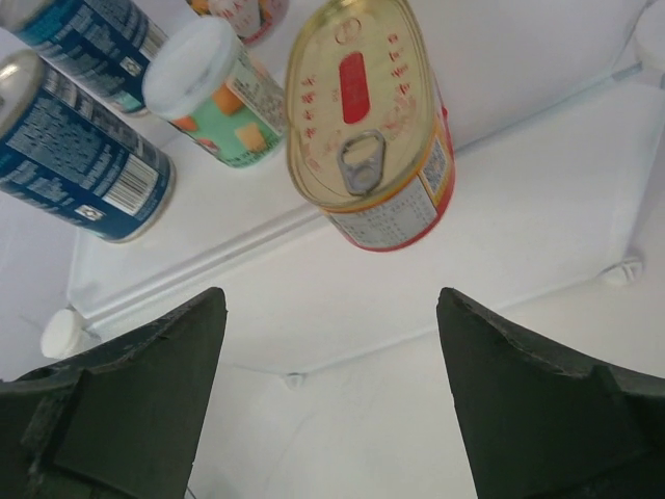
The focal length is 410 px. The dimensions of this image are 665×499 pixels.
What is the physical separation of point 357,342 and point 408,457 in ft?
0.453

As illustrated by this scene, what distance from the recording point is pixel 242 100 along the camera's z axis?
0.233 meters

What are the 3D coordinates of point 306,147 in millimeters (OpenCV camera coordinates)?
(-14, -47, 187)

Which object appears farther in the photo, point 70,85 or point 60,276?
point 60,276

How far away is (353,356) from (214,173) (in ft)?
1.018

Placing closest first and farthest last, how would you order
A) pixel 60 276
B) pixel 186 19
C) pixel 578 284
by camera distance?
pixel 186 19, pixel 578 284, pixel 60 276

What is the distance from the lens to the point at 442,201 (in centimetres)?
17.4

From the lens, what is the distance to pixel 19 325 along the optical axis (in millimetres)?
495

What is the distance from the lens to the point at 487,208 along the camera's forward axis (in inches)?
9.82

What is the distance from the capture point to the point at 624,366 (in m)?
0.384

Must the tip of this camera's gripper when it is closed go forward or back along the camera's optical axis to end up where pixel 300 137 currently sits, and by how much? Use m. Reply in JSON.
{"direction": "forward", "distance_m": 0.042}

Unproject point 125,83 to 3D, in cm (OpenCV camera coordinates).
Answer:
(-18.0, -14.2, 34.4)

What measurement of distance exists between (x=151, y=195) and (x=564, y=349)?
0.926 feet

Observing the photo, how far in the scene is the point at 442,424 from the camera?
0.441m

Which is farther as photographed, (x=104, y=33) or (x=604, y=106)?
(x=104, y=33)

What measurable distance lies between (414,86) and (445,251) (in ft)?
0.482

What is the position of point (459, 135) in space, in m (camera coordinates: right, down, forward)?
(0.061, -0.056, 0.198)

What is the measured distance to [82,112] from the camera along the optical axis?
0.248 m

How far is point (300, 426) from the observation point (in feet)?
1.704

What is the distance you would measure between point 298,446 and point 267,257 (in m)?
0.356

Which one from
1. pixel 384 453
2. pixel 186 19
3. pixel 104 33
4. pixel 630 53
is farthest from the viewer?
pixel 384 453

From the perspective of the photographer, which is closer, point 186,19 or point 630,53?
point 630,53

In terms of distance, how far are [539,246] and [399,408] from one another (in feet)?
0.835

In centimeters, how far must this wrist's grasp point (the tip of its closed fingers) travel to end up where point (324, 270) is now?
13.2

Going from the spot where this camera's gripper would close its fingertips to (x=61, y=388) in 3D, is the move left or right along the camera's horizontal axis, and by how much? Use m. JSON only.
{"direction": "left", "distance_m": 0.042}

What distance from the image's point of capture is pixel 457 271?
330 mm

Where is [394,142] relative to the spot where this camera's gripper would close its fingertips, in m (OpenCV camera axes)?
(0.025, -0.059, 0.012)
